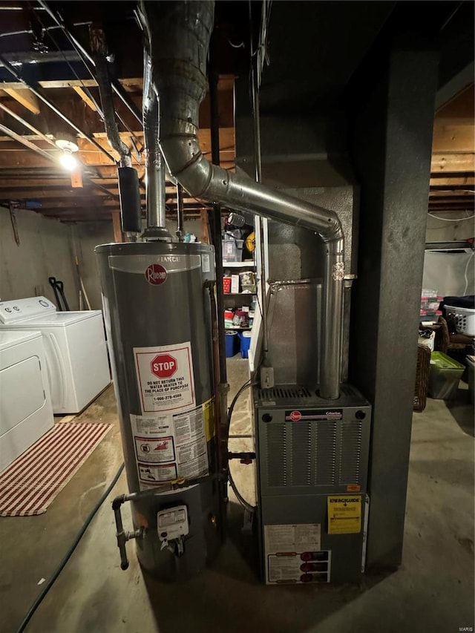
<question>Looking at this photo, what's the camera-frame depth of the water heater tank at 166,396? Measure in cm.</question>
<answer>It's roughly 116.1 centimeters from the lens.</answer>
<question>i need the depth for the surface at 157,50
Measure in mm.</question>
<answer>I'd say 868 millimeters.</answer>
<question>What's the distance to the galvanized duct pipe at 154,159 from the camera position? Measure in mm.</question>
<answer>It's roughly 1229 millimeters from the lens.</answer>
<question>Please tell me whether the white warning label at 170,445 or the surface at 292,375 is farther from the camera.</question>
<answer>The surface at 292,375, by depth.</answer>
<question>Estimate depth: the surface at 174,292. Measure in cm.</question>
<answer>Its depth is about 113.7 centimeters.</answer>
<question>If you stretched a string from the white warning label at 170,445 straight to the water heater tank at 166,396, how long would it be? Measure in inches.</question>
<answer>roughly 7.9 inches</answer>
